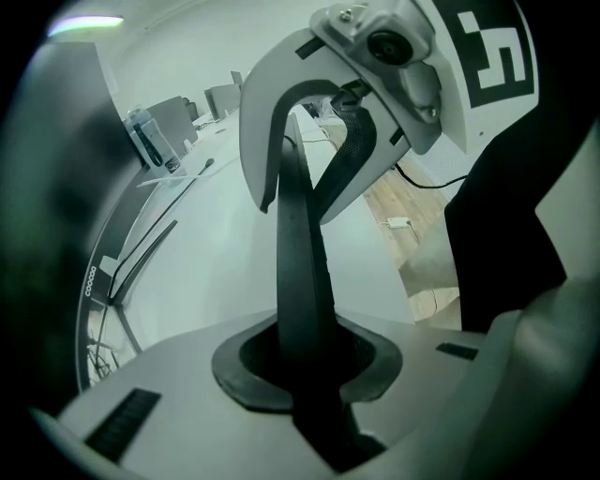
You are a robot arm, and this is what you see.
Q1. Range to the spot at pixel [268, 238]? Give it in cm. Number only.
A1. 21.1

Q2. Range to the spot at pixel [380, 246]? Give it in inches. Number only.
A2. 7.6

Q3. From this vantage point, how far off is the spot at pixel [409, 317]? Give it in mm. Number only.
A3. 137

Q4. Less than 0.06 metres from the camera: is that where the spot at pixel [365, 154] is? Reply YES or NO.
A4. NO

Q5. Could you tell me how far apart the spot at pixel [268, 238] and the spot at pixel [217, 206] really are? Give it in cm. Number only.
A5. 14.8

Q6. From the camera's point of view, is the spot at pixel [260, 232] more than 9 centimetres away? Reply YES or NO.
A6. YES

